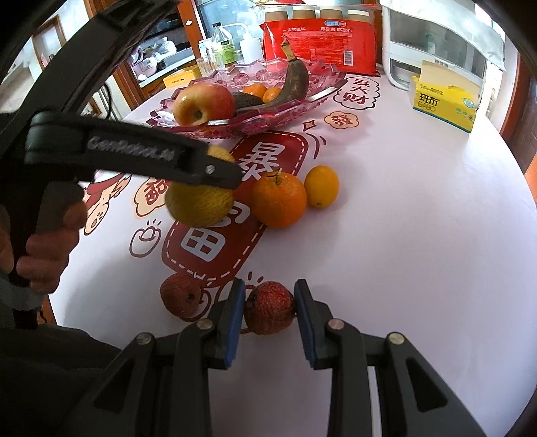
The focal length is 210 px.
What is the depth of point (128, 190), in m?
0.25
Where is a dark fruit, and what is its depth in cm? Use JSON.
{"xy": [247, 100], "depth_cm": 22.9}
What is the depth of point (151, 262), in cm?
17.6
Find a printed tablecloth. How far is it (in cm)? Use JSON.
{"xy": [403, 235], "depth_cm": 14.8}
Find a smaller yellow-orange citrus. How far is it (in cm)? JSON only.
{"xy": [321, 186], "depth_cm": 15.6}
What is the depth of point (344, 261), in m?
0.15
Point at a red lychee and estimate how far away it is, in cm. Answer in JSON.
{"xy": [269, 313], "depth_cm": 10.1}
